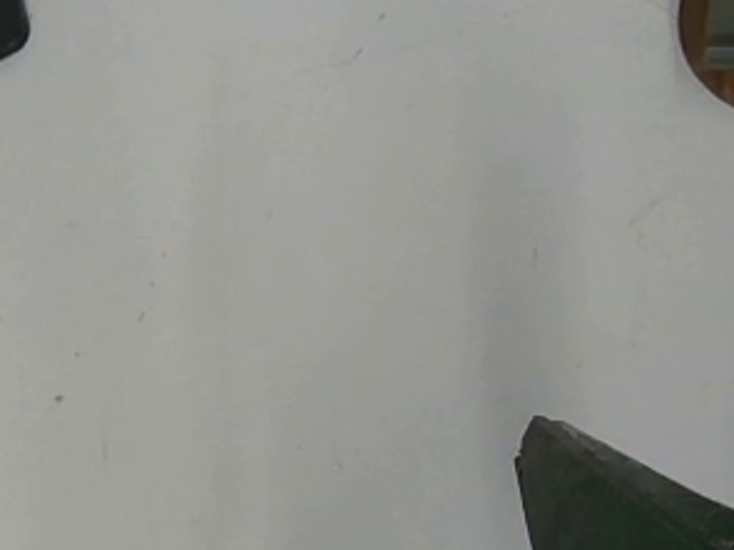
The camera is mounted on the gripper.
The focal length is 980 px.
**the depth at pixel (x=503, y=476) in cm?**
38.4 cm

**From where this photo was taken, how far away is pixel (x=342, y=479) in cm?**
40.2 cm

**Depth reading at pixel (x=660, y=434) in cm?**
37.2 cm

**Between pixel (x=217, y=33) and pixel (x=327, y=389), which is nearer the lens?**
pixel (x=327, y=389)

